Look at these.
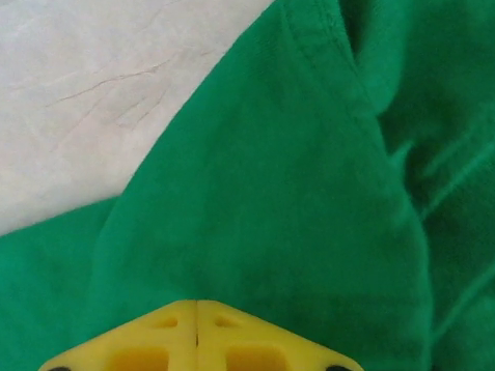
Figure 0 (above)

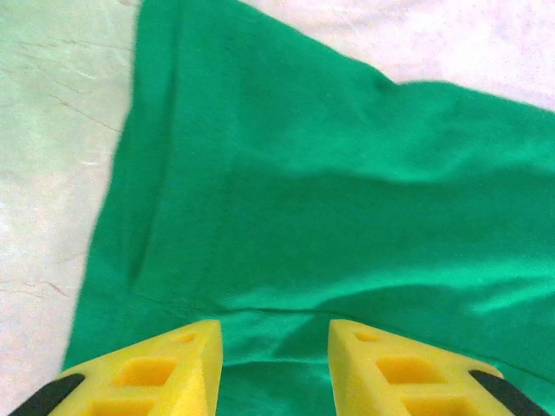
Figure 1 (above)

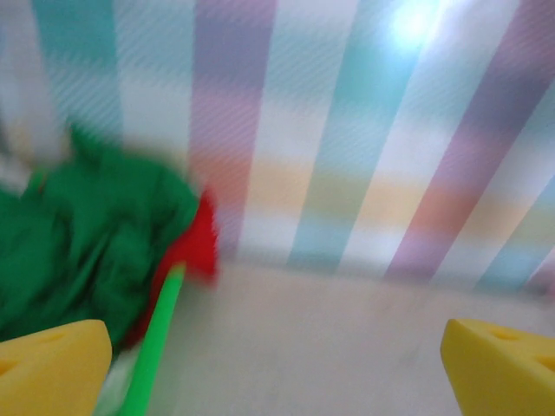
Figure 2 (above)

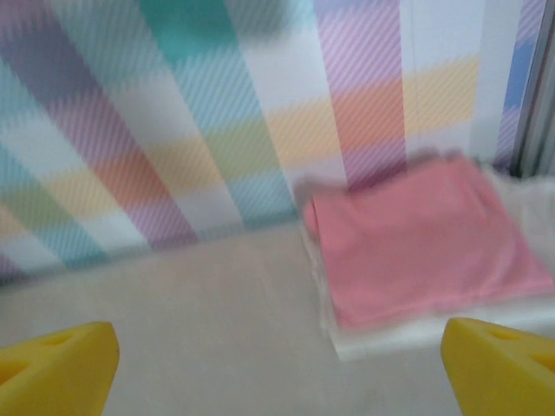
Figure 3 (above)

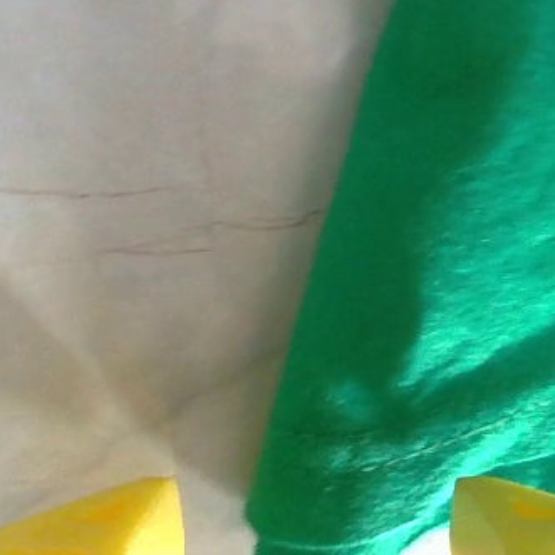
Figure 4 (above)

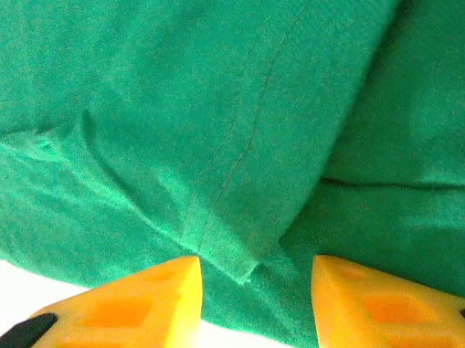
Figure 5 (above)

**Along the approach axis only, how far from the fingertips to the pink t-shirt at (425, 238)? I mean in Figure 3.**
26.5 cm

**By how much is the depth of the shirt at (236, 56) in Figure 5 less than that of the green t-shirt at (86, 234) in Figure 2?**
28.7 cm

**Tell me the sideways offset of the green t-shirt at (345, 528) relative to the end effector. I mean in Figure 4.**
right by 0.5 cm

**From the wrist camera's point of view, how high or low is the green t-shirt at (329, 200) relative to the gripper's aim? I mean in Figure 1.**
up by 2.7 cm

